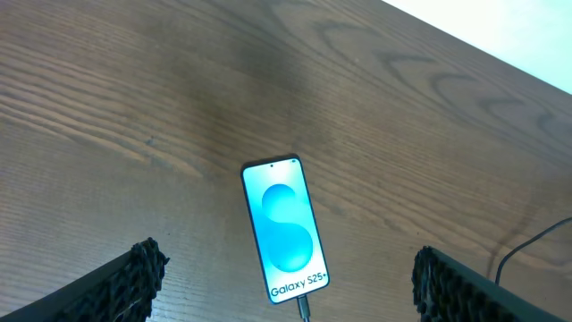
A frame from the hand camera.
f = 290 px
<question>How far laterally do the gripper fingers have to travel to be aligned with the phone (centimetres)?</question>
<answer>About 0.4 cm left, I think.</answer>
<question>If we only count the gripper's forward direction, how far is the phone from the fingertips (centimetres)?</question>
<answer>Estimated 19.7 cm.</answer>
